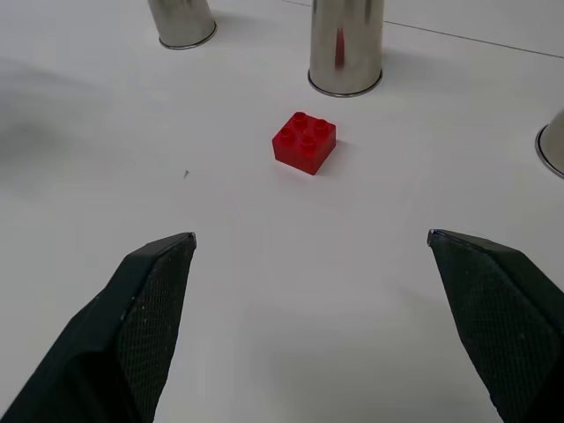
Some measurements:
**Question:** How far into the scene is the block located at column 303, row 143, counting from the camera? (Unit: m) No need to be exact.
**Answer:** 0.22 metres

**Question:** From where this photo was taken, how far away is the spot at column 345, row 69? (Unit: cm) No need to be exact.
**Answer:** 25 centimetres

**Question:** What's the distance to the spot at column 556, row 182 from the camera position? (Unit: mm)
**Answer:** 210 millimetres

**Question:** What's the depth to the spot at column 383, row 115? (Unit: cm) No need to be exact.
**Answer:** 25 centimetres

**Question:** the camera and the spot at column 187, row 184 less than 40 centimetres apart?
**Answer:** yes

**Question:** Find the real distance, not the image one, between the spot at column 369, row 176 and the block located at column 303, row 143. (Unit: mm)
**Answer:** 48 millimetres

